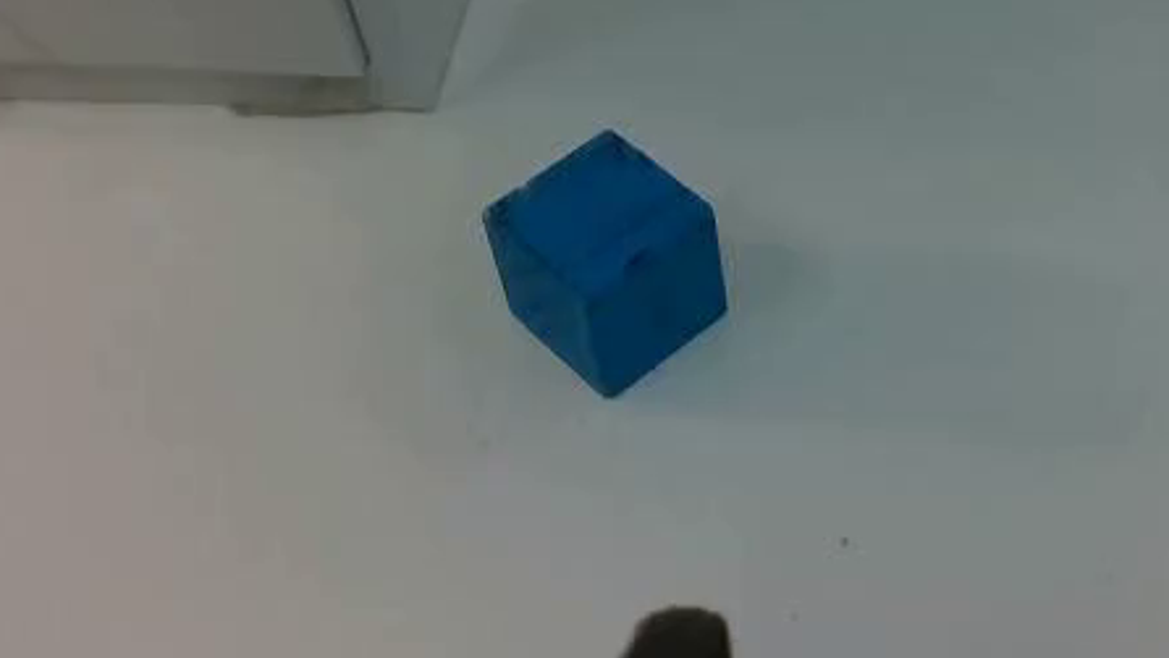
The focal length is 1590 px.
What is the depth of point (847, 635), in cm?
42.3
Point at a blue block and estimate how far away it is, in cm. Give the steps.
Pixel: (606, 245)
Edges: (545, 171), (678, 347)
Apparent size = sqrt((678 - 545)**2 + (347 - 171)**2) = 221 px
Actual size ~ 6.6 cm
Distance = focal length * actual size / apparent size = 1590 * 6.6 / 221 = 47.5 cm
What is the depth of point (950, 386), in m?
0.476
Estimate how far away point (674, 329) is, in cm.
48.2
